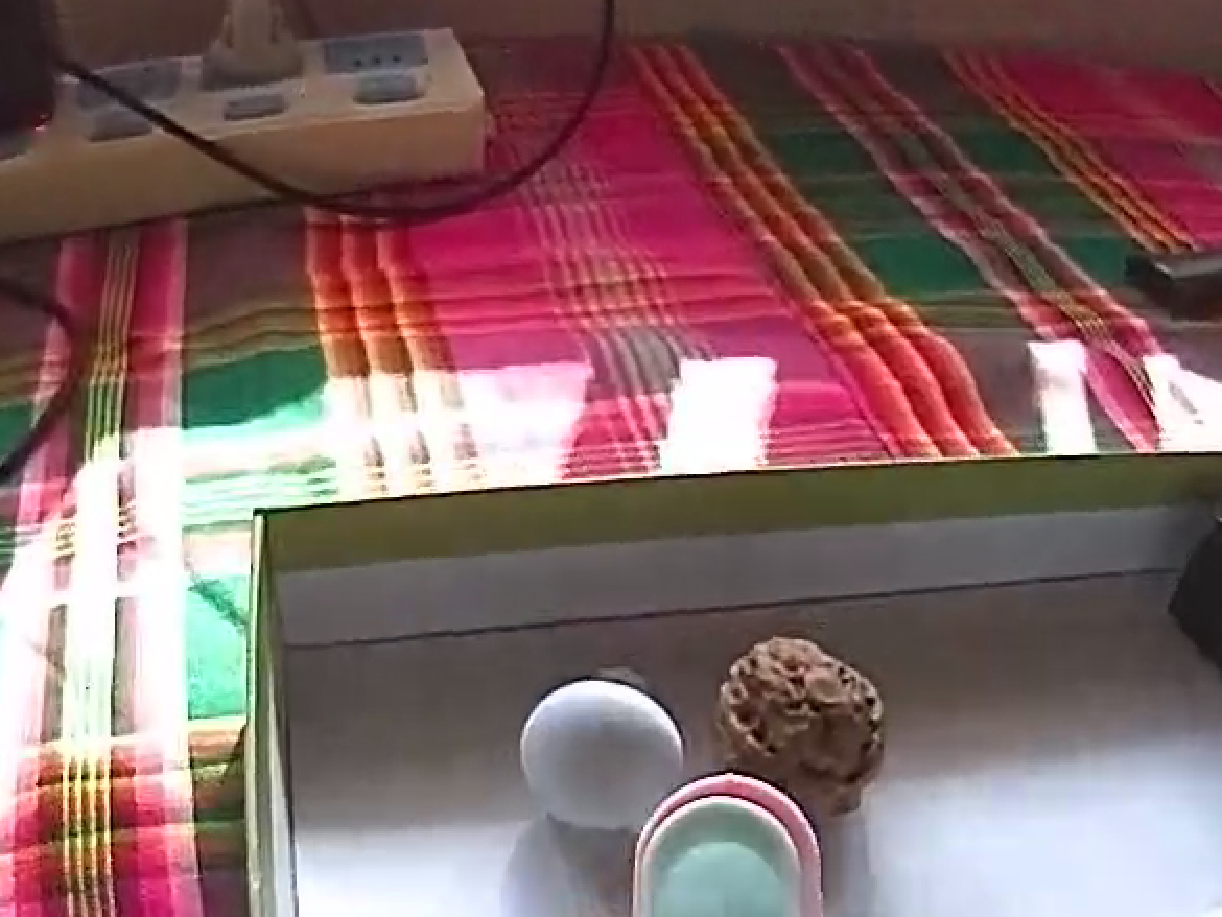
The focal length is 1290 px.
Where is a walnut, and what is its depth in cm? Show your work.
Position in the image: (796, 715)
Opposite edges: (726, 678), (878, 766)
Size in the image = √((878 - 726)² + (766 - 678)²) = 176 px
Physical size ≈ 2.9 cm
Depth = focal length · physical size / size in the image = 1290 · 2.9 / 176 = 21.3 cm
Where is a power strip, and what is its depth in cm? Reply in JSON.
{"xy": [379, 103], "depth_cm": 35.7}
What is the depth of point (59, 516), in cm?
25.4
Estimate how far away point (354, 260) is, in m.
0.339
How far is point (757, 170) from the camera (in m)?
0.406
